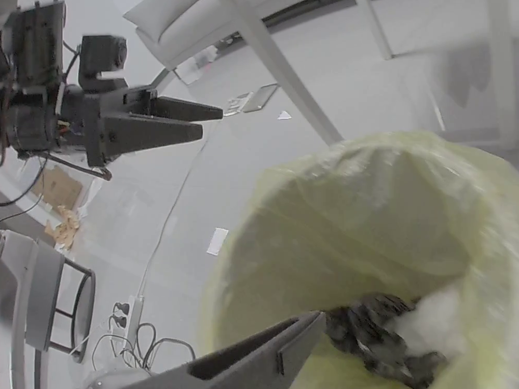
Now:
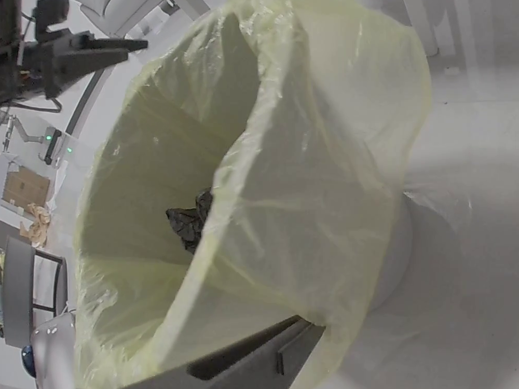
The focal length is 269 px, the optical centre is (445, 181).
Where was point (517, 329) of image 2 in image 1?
out of view
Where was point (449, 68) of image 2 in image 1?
out of view
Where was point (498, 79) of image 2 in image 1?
out of view
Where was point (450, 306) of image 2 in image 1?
out of view
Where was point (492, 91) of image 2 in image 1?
out of view
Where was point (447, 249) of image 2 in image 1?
out of view
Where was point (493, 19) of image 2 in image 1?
out of view
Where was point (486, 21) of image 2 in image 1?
out of view
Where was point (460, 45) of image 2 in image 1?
out of view
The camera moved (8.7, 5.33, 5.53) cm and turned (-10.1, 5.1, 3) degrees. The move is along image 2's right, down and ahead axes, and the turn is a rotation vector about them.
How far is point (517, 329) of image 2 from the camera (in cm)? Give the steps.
Match in image 1: out of view, so can't triangulate
Estimated depth ≈ 24.4 cm
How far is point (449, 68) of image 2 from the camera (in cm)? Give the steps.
Match in image 1: out of view, so can't triangulate
Estimated depth ≈ 38.0 cm
